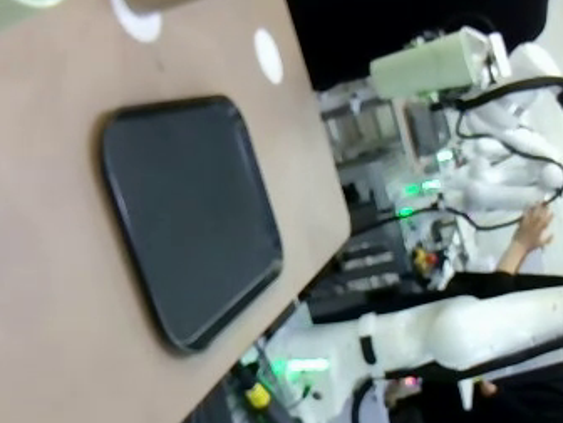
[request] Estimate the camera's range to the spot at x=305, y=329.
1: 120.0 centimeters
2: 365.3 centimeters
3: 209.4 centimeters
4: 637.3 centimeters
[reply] 1
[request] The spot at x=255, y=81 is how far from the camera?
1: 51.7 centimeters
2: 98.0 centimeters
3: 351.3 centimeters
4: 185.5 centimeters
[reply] 2
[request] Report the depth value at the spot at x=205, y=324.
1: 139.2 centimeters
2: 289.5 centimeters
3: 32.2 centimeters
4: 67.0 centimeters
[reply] 4
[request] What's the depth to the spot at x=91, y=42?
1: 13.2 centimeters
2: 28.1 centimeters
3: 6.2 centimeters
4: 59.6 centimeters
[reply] 4
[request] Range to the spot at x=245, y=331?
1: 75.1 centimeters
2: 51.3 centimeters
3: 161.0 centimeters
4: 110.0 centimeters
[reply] 1
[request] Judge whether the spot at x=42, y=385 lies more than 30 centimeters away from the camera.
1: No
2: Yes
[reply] 2
